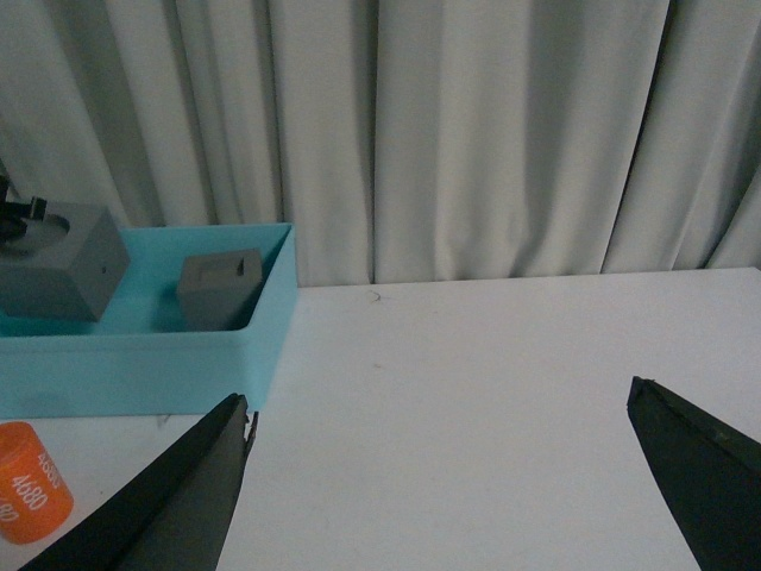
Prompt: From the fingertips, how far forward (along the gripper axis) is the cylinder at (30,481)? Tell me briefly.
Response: Estimated 144 millimetres.

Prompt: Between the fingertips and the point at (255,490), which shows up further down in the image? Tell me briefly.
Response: In the image, the point at (255,490) appears further down.

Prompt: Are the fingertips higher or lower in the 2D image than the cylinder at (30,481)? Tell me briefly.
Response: The fingertips are higher in the 2D image.

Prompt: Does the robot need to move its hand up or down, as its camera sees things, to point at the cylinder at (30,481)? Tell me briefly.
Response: Should be down.

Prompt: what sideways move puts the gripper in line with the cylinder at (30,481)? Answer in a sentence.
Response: It comes to 257 millimetres left.

